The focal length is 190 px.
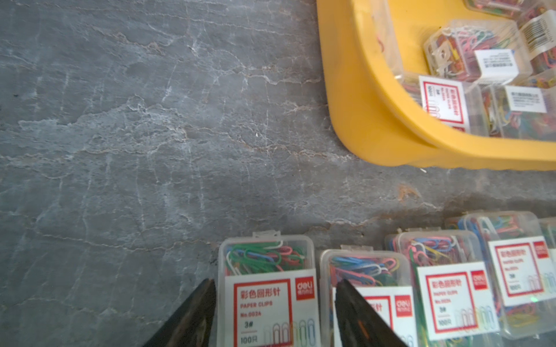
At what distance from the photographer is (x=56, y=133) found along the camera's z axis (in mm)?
121

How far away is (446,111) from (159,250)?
20.7cm

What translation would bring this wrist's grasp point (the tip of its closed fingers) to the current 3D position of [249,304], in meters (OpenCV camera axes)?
(-0.013, 0.009, 0.000)

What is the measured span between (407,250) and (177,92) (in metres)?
0.184

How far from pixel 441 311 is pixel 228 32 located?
0.227 metres

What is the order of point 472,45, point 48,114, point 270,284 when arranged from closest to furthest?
point 270,284 < point 48,114 < point 472,45

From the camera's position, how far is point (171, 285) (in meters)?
0.114

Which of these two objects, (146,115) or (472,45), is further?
(472,45)

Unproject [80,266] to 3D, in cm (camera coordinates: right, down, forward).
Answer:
(-11.0, 4.8, 10.9)

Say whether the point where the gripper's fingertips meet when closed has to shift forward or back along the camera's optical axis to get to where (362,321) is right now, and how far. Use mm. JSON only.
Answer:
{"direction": "back", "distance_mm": 29}

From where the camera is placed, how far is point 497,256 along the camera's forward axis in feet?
0.408

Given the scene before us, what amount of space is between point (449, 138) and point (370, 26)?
2.17 inches

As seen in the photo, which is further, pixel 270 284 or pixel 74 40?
pixel 74 40

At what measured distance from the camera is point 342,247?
134mm

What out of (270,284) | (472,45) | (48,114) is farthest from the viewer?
(472,45)

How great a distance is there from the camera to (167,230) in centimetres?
11.9

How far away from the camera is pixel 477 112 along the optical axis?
140 mm

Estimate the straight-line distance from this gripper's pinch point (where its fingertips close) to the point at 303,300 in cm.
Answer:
1.8

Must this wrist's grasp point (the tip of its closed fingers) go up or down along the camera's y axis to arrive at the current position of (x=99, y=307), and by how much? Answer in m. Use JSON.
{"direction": "down", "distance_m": 0.017}

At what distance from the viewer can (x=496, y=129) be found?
14.2cm

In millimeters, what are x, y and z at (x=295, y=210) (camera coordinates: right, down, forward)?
(14, 23, 135)

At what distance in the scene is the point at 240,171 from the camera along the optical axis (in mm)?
134

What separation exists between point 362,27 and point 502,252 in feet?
0.518

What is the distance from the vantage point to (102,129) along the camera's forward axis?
0.125 meters

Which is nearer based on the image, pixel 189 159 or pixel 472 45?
pixel 189 159

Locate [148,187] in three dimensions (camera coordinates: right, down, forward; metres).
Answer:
(-0.081, 0.007, 0.123)

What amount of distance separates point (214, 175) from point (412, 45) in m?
0.202
